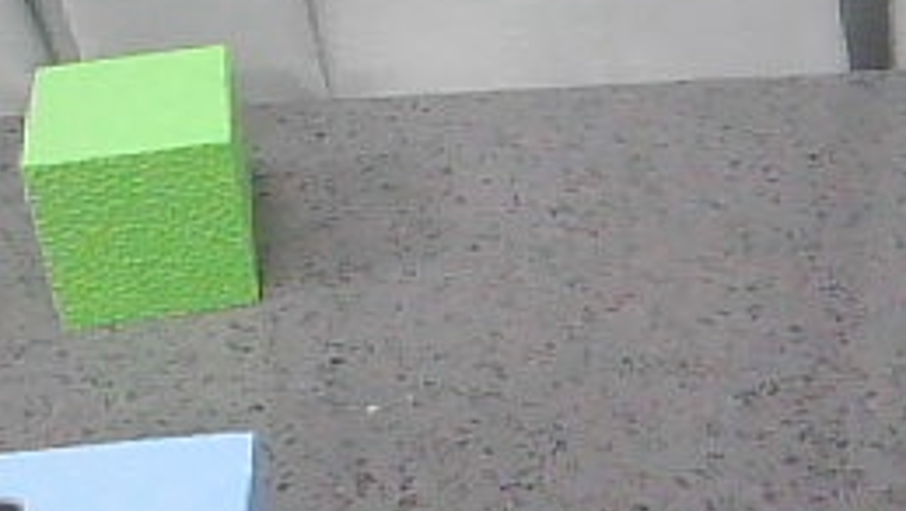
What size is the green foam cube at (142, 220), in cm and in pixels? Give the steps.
Real size ≈ 8.1 cm
Opposite edges: (120, 59), (156, 312)
Size in pixels = √((156 - 120)² + (312 - 59)²) = 256 px
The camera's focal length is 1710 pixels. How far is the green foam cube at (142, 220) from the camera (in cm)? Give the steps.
Distance from the camera = focal length × real size / size in pixels = 1710 × 8.1 / 256 = 54.1 cm
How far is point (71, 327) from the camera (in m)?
0.53
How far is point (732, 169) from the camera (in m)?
0.59
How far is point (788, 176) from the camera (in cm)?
58.3
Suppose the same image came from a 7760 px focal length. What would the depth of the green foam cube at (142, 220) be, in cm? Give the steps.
Distance from the camera = focal length × real size / size in pixels = 7760 × 8.1 / 256 = 245.5 cm
